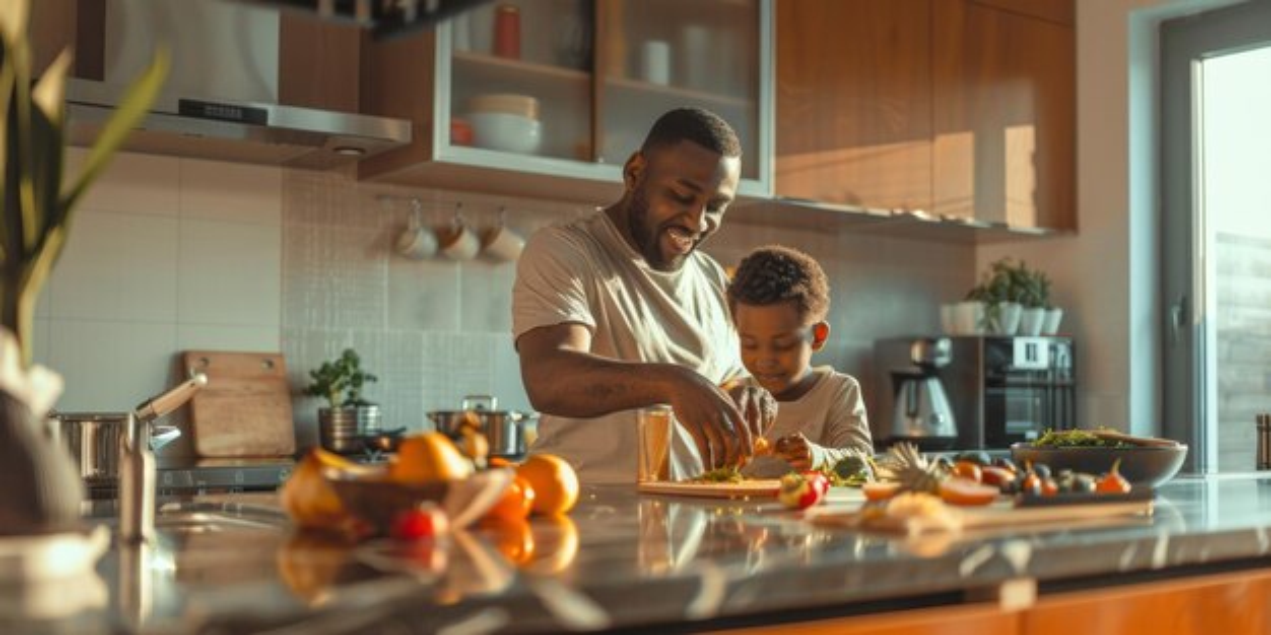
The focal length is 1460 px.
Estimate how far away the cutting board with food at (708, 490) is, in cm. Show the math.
Edges: (637, 489), (780, 489)
True size ≈ 17.9 cm
Apparent size = 780 - 637 = 143 px
Distance from the camera = focal length · true size / apparent size = 1460 · 17.9 / 143 = 182.8 cm
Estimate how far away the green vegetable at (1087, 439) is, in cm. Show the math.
Edges: (1031, 442), (1130, 442)
True size ≈ 13.9 cm
Apparent size = 1130 - 1031 = 99 px
Distance from the camera = focal length · true size / apparent size = 1460 · 13.9 / 99 = 205.0 cm
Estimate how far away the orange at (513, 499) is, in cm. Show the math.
Edges: (524, 478), (492, 520)
True size ≈ 5.1 cm
Apparent size = √((524 - 492)² + (520 - 478)²) = 53 px
Distance from the camera = focal length · true size / apparent size = 1460 · 5.1 / 53 = 140.5 cm
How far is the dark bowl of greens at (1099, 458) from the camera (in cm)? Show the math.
Edges: (1015, 443), (1180, 470)
True size ≈ 22.9 cm
Apparent size = √((1180 - 1015)² + (470 - 443)²) = 167 px
Distance from the camera = focal length · true size / apparent size = 1460 · 22.9 / 167 = 200.2 cm
